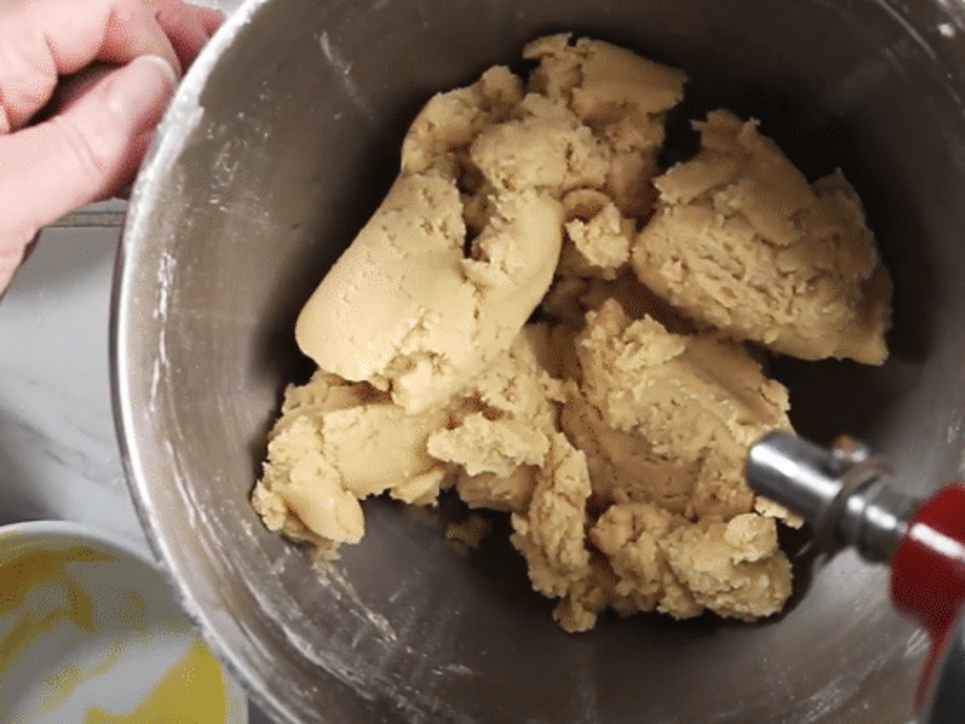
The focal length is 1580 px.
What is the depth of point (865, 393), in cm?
40.5
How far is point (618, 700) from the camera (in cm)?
38.5
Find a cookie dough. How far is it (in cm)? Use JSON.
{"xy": [578, 339], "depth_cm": 40.3}
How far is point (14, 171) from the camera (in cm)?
34.9
